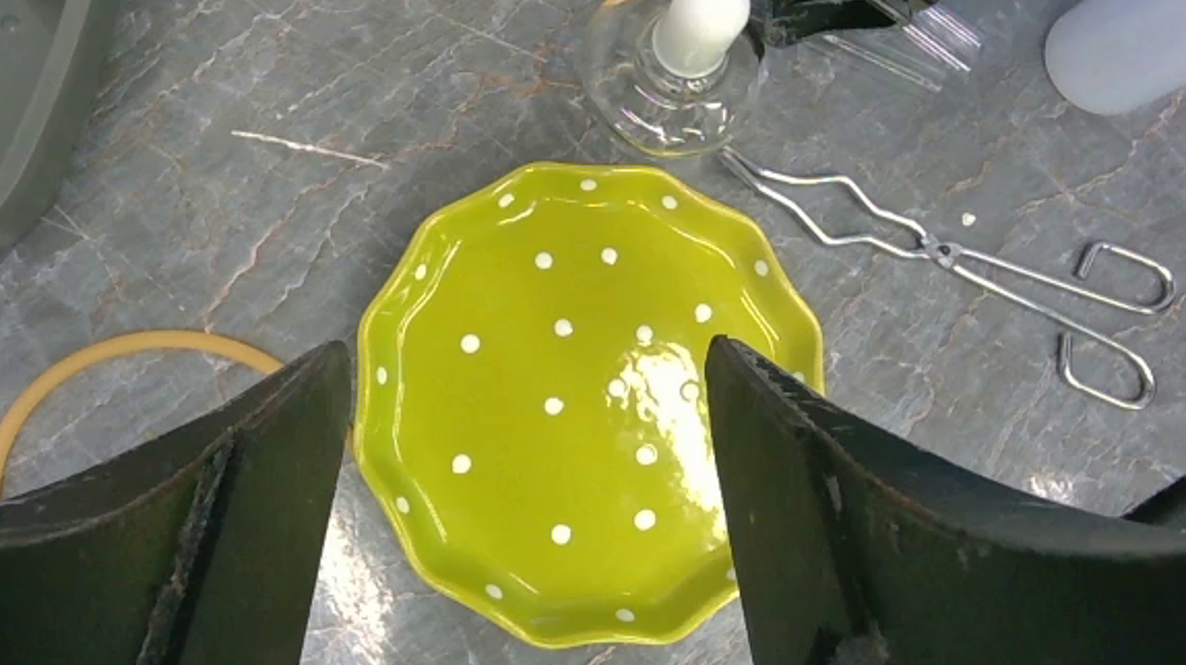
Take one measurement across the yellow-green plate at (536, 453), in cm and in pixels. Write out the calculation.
Physical size: about 19.0 cm
Edge pixels: (483, 613), (667, 177)
Size in the image = sqrt((667 - 483)^2 + (613 - 177)^2) = 473 px
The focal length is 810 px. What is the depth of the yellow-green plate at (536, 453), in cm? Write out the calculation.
Depth = focal length * physical size / size in the image = 810 * 19.0 / 473 = 32.5 cm
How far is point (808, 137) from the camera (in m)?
0.384
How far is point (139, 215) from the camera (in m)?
0.342
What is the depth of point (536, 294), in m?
0.345
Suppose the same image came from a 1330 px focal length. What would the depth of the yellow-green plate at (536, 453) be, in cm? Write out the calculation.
Depth = focal length * physical size / size in the image = 1330 * 19.0 / 473 = 53.4 cm
